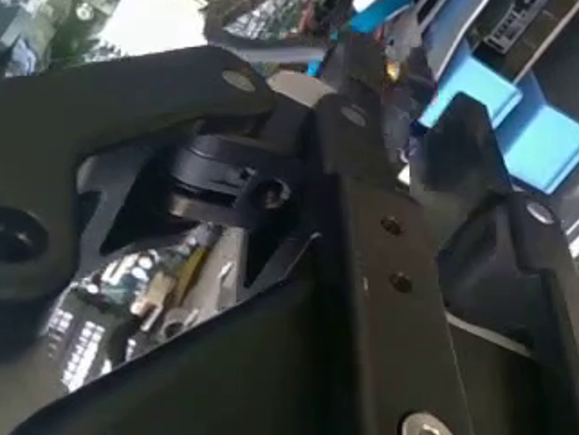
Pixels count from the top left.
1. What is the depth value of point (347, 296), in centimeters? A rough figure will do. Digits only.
8
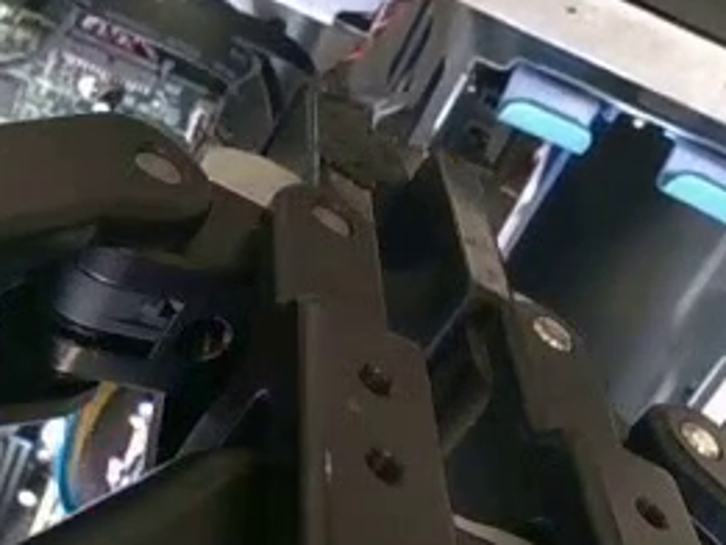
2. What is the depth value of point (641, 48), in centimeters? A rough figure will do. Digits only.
17
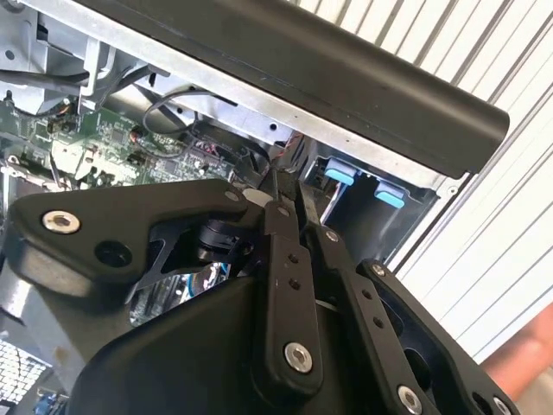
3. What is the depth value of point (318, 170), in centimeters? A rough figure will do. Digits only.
20
